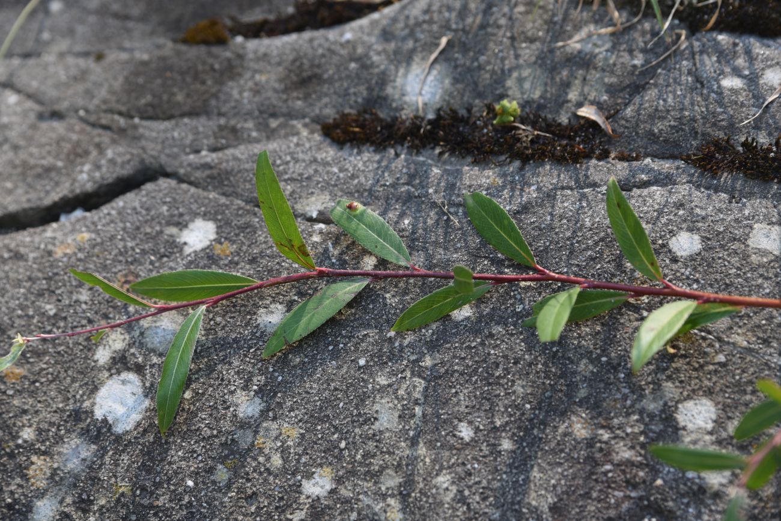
Q1. Which one is farther, camera-wise: the green leaf at (177, 369) or the dry grass blade at (427, 69)?
A1. Of the two, the green leaf at (177, 369) and the dry grass blade at (427, 69), the farther is the dry grass blade.

Q2. How long is the green leaf at (177, 369) from one end to the other (metres)?
A2. The estimated length of the green leaf at (177, 369) is 0.042 m.

Q3. Quick check: width of the white lichen patch at (121, 402) (metres)?
A3. The white lichen patch at (121, 402) has a width of 0.017 m.

Q4. Guess the length of the moss clump at (476, 134). Report lengths in metres.
A4. The longest measurement of the moss clump at (476, 134) is around 0.117 m.

